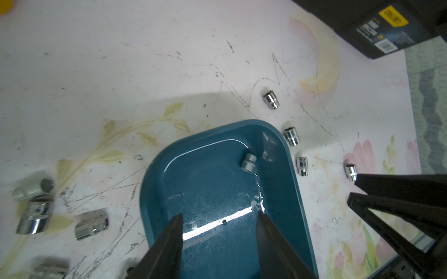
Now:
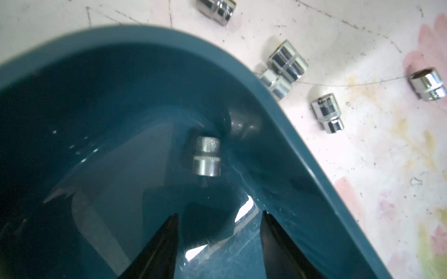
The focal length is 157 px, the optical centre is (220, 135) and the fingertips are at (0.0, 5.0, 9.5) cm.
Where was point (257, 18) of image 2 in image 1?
[284, 110]
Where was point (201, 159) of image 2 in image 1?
[247, 162]
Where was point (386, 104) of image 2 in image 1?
[330, 173]
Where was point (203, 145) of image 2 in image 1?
[250, 157]
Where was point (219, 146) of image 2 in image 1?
[256, 160]
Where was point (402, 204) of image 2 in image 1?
[325, 230]
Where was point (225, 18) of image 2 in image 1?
[273, 108]
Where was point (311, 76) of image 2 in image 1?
[299, 145]
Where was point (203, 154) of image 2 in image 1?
[249, 161]
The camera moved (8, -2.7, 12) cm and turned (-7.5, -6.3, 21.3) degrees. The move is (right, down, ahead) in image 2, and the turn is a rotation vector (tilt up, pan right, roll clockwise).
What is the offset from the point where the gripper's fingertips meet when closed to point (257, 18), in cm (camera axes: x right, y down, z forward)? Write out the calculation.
Same point in image 1: (284, 110)
Lens distortion: small, but non-square pixels can throw off triangulation
Depth ~ 12.9 cm
Right of the camera ~ 3.0 cm
Down from the camera ~ -9.1 cm
From the fingertips = (right, down, depth) - fingertips = (3.0, -9.1, 12.9) - (0.0, 5.0, 9.5) = (3.0, -14.1, 3.4) cm
Between the fingers? no
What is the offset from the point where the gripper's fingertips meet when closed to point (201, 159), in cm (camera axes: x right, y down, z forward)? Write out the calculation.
Same point in image 1: (247, 162)
Lens distortion: small
Without the rotation = (247, 162) rotated by (7.5, 6.3, -21.3) degrees = (269, 127)
Shift in x = 269 - 201 = 68 px
Pixels from centre = 269 - 220 = 49 px
Depth = (focal length * move right - pixels from centre * move ahead) / shift = (157 * 8 - 49 * 12) / 68 = (1256 - 588) / 68 = 668 / 68 = 9.8 cm
Right of the camera = (x - centre x) * depth / focal length = (201 - 220) * 9.8 / 157 = -1.2 cm
Down from the camera = (y - centre y) * depth / focal length = (159 - 135) * 9.8 / 157 = 1.5 cm
From the fingertips = (right, down, depth) - fingertips = (-1.2, 1.5, 9.8) - (0.0, 5.0, 9.5) = (-1.2, -3.5, 0.3) cm
Between the fingers? no
